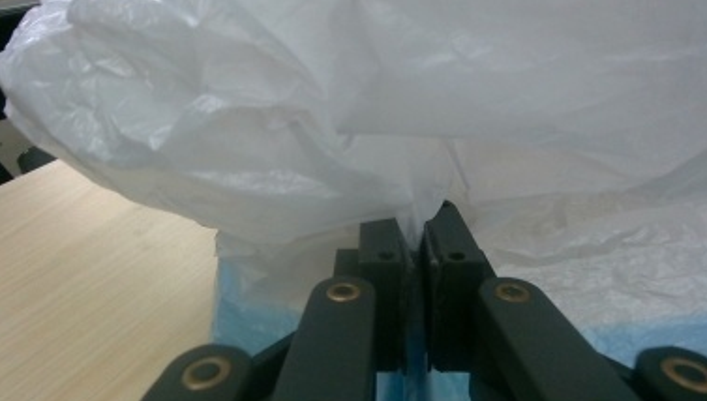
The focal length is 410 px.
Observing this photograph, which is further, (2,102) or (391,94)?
(2,102)

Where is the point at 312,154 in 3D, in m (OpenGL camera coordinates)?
(-0.011, 0.013, -0.115)

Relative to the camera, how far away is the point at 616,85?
12.7cm

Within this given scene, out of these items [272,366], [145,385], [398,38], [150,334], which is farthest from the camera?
[150,334]

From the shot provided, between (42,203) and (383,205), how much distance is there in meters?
0.42

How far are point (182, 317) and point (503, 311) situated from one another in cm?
25.2

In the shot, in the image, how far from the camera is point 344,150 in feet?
0.37

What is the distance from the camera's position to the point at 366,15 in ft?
0.36

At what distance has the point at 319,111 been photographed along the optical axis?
111 millimetres

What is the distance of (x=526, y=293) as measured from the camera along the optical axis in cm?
7.2

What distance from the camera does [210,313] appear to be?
26.9 cm

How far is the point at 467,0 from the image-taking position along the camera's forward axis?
0.378 feet

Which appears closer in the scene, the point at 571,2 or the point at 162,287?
the point at 571,2

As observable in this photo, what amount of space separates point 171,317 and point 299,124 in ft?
0.70

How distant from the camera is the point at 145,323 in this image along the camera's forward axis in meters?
0.27

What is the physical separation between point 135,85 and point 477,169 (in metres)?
0.11

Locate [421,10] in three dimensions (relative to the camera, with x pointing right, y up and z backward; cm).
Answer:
(1.9, 5.3, -11.3)

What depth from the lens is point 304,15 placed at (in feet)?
0.36

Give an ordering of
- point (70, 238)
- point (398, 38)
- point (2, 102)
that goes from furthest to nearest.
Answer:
point (2, 102) → point (70, 238) → point (398, 38)

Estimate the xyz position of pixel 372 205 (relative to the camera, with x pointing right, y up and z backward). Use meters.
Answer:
(0.005, -0.001, -0.112)

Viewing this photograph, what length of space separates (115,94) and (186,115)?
2.5 cm

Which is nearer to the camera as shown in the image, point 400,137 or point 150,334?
point 400,137

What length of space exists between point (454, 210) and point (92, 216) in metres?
0.37
